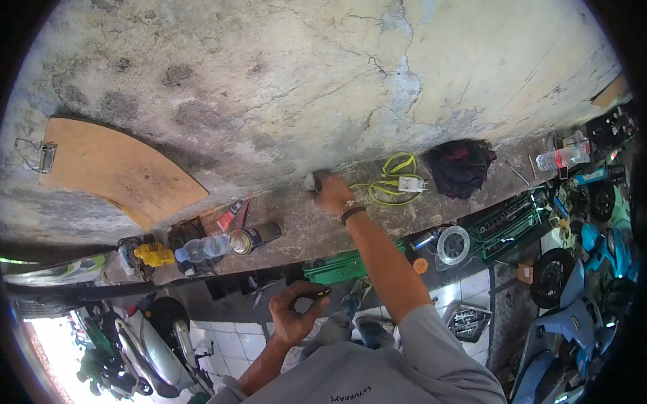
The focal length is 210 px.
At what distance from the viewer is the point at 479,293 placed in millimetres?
1151

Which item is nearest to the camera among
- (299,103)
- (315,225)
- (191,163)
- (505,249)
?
(299,103)

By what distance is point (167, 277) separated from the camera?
0.749m

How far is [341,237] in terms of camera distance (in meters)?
0.611

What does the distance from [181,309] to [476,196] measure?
7.379ft

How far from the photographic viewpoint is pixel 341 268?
3.884 feet

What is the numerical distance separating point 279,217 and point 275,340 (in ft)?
1.258

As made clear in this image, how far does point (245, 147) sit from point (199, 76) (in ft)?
0.638

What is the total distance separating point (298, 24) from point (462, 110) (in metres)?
0.345

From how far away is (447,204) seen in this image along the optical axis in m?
0.554

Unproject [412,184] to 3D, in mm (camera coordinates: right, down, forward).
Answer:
(245, -47, 551)

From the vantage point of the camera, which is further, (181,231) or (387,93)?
(181,231)

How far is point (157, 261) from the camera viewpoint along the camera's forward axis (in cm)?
64.6

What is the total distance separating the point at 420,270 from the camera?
3.707 feet

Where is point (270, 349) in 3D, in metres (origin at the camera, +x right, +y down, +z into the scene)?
(-0.099, 0.284, 0.327)

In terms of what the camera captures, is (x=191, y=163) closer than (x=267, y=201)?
Yes

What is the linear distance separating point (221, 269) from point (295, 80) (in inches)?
27.31

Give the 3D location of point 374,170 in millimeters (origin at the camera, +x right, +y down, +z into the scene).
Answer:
(145, -91, 591)

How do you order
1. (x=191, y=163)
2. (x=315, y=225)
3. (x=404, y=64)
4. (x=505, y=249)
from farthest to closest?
(x=505, y=249), (x=315, y=225), (x=191, y=163), (x=404, y=64)

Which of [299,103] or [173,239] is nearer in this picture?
[299,103]

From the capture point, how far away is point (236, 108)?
243 mm

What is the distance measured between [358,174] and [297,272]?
2.690 ft

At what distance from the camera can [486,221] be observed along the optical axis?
1.015 m
